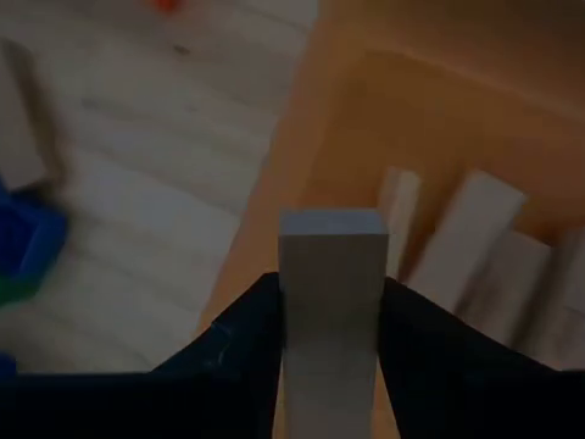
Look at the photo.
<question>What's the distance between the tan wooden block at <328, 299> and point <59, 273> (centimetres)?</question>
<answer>Approx. 18.6 cm.</answer>
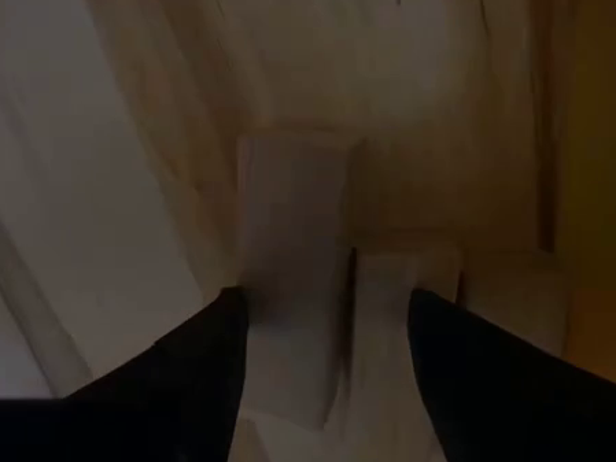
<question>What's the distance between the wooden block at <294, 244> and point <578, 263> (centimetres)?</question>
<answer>Approx. 7.5 cm.</answer>
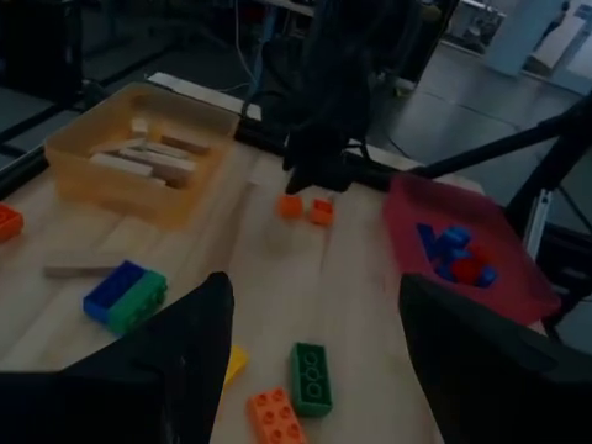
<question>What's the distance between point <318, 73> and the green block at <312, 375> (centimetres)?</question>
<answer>Approx. 29.4 cm.</answer>
